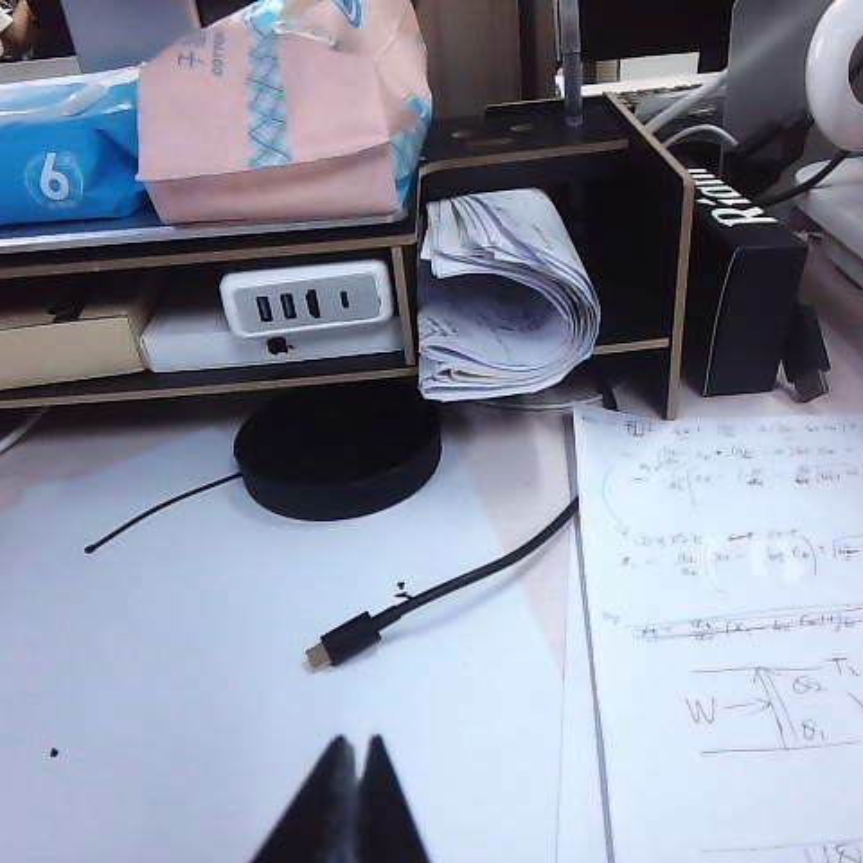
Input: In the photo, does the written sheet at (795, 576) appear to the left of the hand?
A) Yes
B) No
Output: B) No
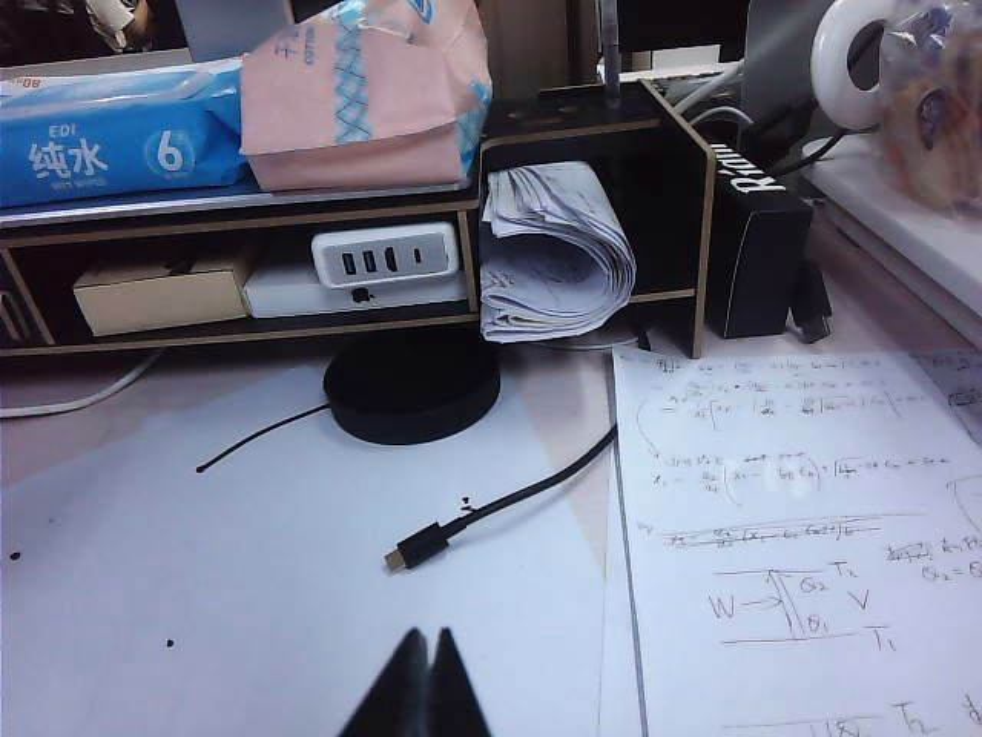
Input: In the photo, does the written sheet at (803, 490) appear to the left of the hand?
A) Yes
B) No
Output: B) No
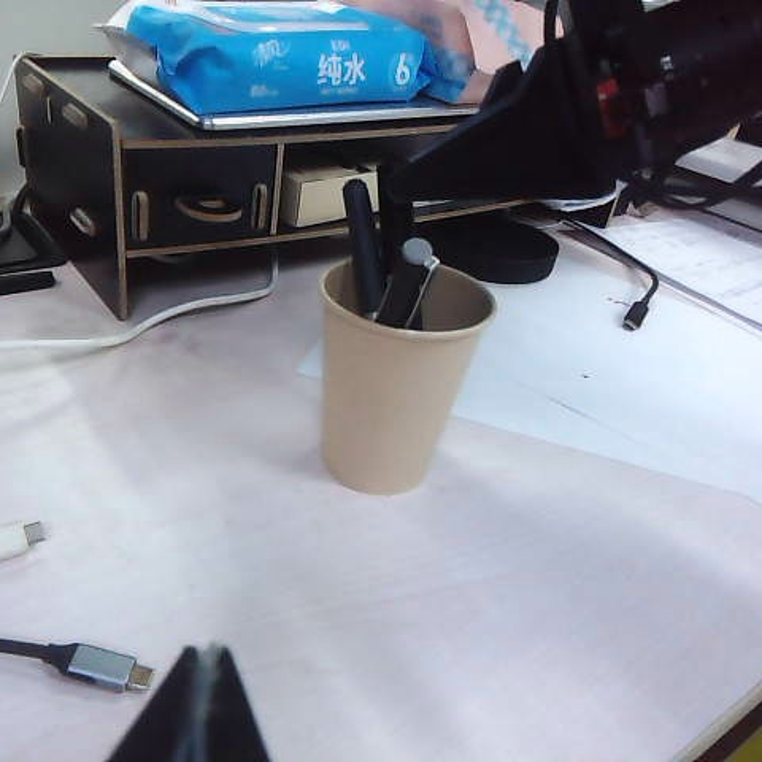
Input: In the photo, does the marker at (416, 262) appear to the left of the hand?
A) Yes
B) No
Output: B) No
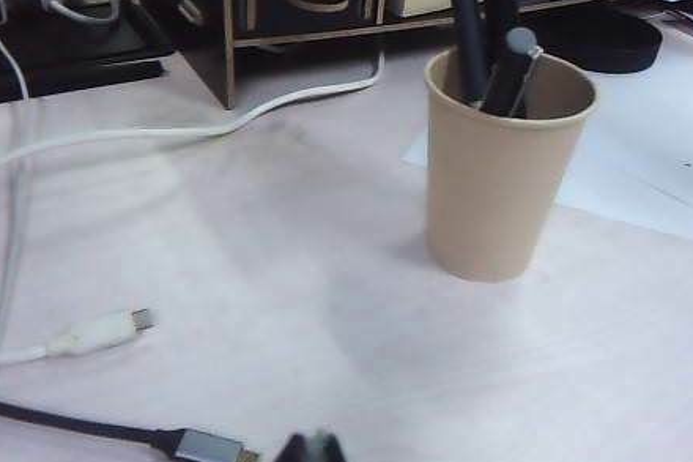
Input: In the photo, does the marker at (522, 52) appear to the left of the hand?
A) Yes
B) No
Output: B) No
